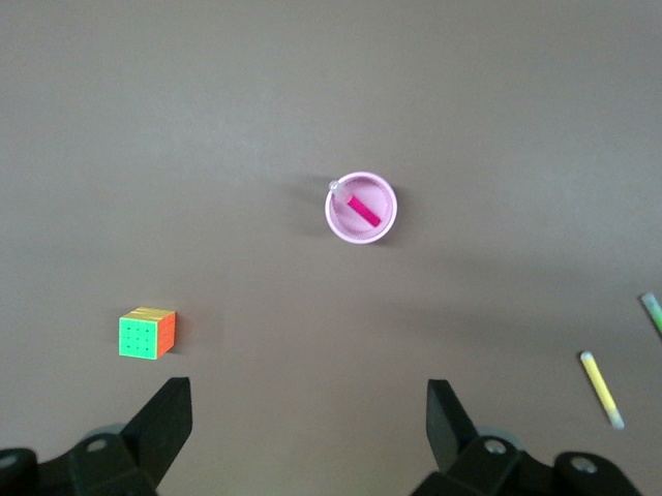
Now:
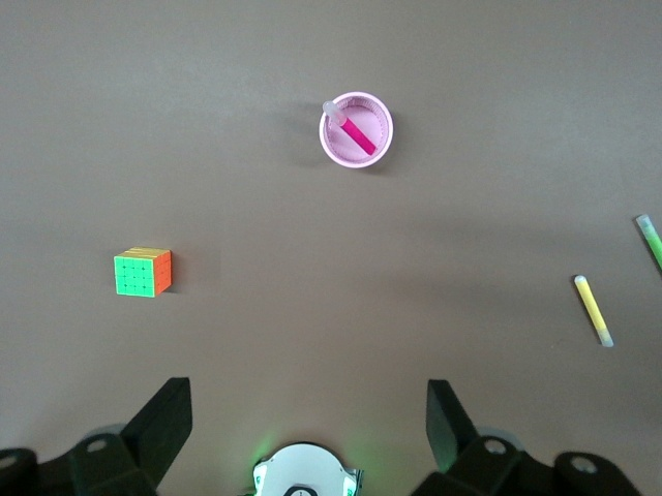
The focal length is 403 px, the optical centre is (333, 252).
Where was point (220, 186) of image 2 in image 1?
[228, 251]
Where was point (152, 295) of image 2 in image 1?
[154, 357]
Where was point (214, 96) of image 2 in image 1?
[227, 167]
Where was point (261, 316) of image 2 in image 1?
[261, 381]
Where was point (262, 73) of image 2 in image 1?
[273, 147]
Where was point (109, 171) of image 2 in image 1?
[121, 233]
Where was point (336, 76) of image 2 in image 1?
[344, 152]
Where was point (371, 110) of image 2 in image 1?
[377, 185]
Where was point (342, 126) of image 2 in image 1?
[348, 203]
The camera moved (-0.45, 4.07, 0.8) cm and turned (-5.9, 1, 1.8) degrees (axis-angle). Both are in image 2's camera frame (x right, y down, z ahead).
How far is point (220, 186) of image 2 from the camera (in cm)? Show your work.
Same point in image 1: (228, 251)
Lens distortion: small
Without the rotation = (228, 251) rotated by (5.9, -1, -1.8) degrees = (219, 213)
Parallax in y = 213 - 186 = 27 px
Pixels from centre = 213 - 252 = -39 px
Depth = (focal length * move down - pixels from centre * move ahead) / parallax = (403 * 4.07 - (-39) * 0.8) / 27 = (1640.21 - (-31.2)) / 27 = 1671.41 / 27 = 61.9 cm
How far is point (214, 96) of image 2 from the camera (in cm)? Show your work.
Same point in image 1: (227, 167)
Lens distortion: small
Without the rotation = (227, 167) rotated by (5.9, -1, -1.8) degrees = (213, 126)
Parallax in y = 126 - 96 = 30 px
Pixels from centre = 126 - 252 = -126 px
Depth = (focal length * move down - pixels from centre * move ahead) / parallax = (403 * 4.07 - (-126) * 0.8) / 30 = (1640.21 - (-100.8)) / 30 = 1741.01 / 30 = 58.0 cm
